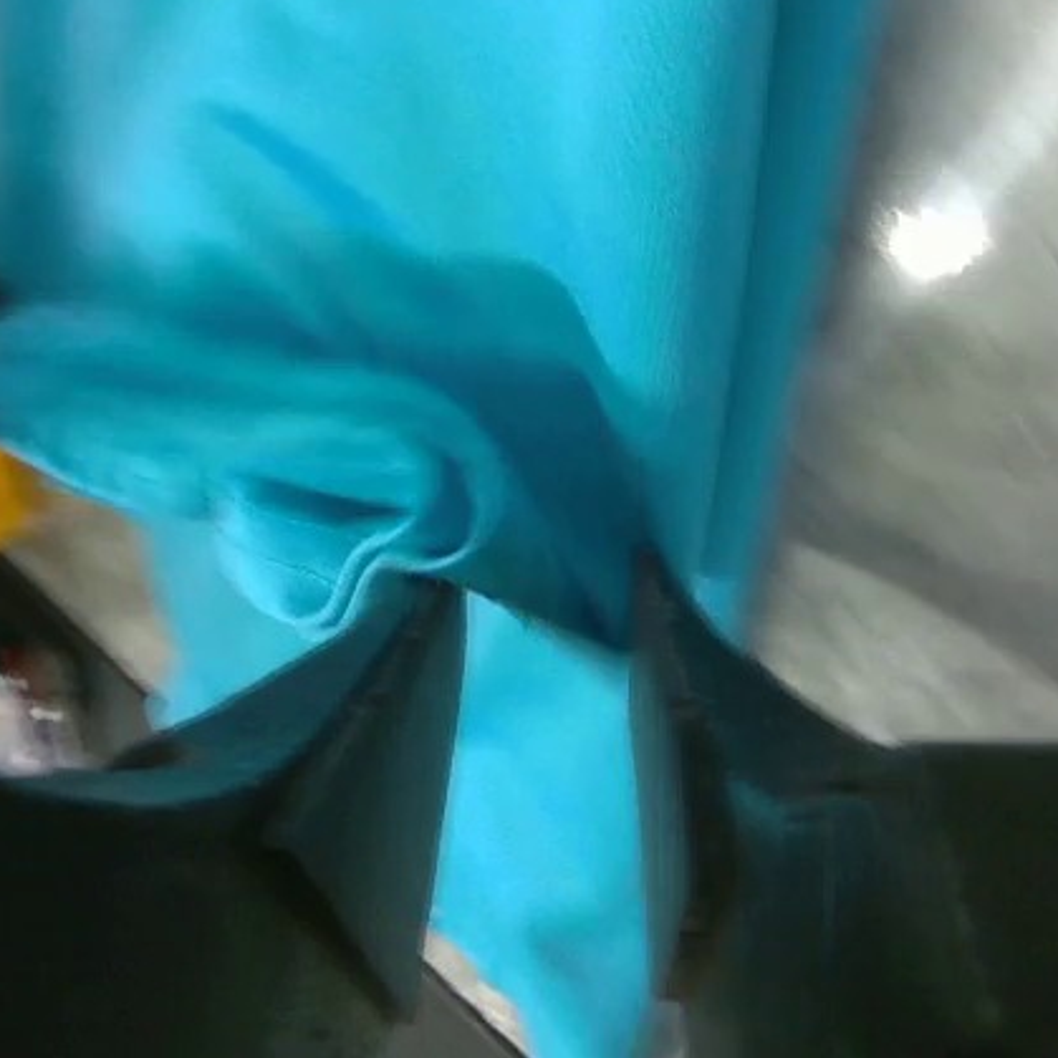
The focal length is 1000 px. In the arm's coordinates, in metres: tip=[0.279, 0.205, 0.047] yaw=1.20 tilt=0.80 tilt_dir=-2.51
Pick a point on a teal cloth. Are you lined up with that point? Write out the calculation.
Teal cloth: at (402, 185)
Where the gripper would land if lowered vertically: (546, 573)
Error right in the image ≈ -0.040 m
Error up in the image ≈ 0.050 m
Image right, in the arm's axes = (cos(yaw), sin(yaw)) = (cos(1.20), sin(1.20)) = (0.362, 0.932)
Image up, in the arm's axes = (-sin(yaw), cos(yaw)) = (-0.932, 0.362)
Move = error right · image right + error up · image up = -0.040 · (0.362, 0.932) + 0.050 · (-0.932, 0.362) = (-0.061, -0.019) m
New position = tip + move = (0.279, 0.205) + (-0.061, -0.019) = (0.218, 0.186) m
Distance to move = √((-0.061)² + (-0.019)²) = 0.064 m
Lined up (within 0.02 m)? 0.064 ≥ 0.02, so no
